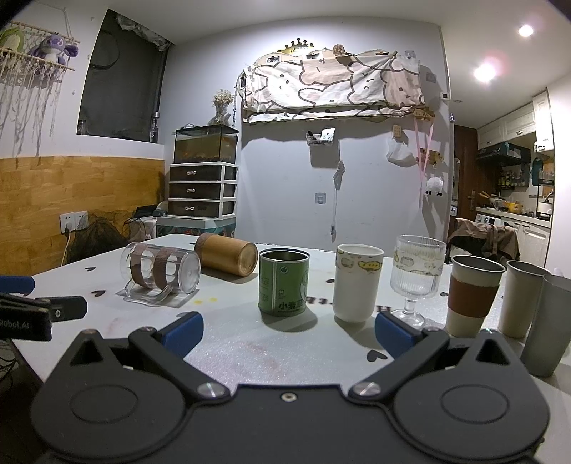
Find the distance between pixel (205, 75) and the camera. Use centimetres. 129.6 centimetres.
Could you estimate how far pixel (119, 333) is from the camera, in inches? 10.4 inches.
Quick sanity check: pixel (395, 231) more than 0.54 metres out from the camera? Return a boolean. True
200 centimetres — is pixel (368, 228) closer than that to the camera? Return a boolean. True
